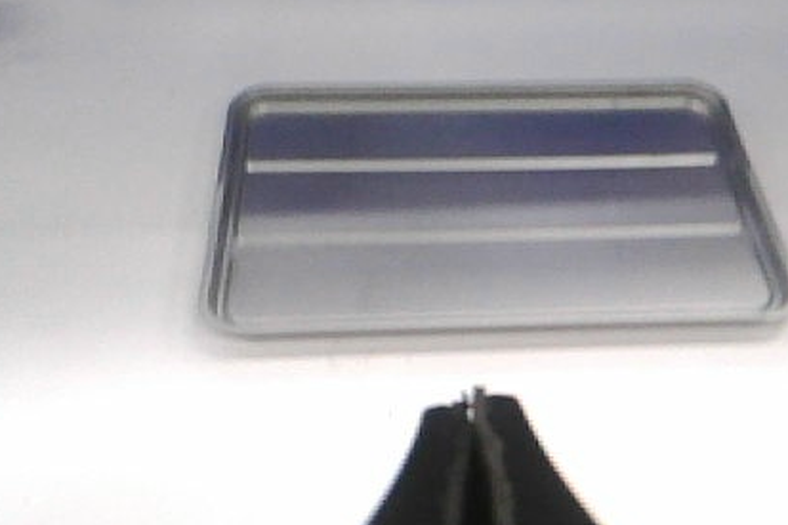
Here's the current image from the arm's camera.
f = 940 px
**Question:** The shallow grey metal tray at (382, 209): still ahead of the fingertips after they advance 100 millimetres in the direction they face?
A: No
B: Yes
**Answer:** B

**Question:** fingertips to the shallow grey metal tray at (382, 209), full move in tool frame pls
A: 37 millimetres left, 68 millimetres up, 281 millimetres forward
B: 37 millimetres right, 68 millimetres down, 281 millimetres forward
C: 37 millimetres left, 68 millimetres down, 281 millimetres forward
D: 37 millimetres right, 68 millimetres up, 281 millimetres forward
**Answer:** C

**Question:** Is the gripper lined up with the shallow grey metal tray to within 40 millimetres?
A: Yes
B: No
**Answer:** B

